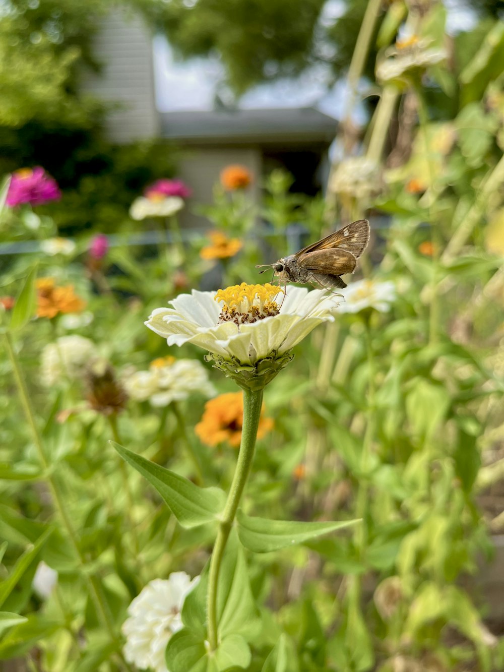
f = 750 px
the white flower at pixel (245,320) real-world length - 6.0 centimetres.
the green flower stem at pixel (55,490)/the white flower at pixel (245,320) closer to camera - The white flower.
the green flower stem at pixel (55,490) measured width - 0.5 centimetres.
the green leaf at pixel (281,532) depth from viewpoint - 24.5 centimetres.
